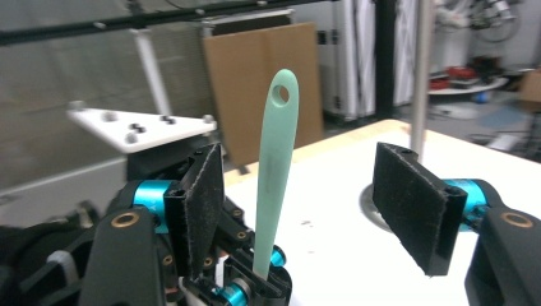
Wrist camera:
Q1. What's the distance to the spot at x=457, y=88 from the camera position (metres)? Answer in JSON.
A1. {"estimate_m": 2.54}

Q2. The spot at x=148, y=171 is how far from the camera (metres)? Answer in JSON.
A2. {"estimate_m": 0.18}

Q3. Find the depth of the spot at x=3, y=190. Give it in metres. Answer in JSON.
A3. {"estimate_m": 2.14}

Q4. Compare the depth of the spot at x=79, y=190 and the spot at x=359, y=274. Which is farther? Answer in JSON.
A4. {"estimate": "spot at x=79, y=190"}

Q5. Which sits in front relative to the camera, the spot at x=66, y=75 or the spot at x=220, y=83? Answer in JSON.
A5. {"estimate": "spot at x=220, y=83"}

